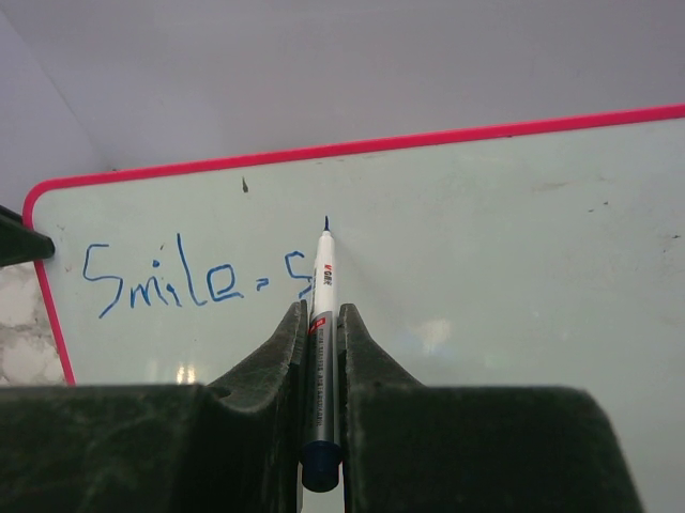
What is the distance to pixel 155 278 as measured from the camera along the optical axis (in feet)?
0.741

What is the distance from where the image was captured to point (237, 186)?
0.208m

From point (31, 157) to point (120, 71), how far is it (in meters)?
0.219

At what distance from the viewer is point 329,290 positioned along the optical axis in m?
0.148

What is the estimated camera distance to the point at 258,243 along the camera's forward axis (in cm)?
21.1

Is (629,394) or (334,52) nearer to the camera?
(629,394)

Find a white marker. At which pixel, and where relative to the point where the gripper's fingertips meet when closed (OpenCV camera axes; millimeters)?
[324,280], offset (-2, -12, 4)

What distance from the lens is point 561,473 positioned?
3.0 cm

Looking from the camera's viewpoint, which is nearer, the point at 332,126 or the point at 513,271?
the point at 513,271

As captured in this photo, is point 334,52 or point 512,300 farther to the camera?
point 334,52

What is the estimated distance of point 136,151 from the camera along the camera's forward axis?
75.6cm

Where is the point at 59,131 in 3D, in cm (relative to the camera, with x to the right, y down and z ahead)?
(-49.7, -22.2, 71.9)

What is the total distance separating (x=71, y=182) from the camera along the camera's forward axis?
0.227 m

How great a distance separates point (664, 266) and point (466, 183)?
0.093 metres

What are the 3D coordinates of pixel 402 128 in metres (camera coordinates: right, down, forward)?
(0.073, -0.168, 0.535)

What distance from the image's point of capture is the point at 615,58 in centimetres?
39.9

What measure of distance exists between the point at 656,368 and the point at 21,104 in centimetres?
86.3

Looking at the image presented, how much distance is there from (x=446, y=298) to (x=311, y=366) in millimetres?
107
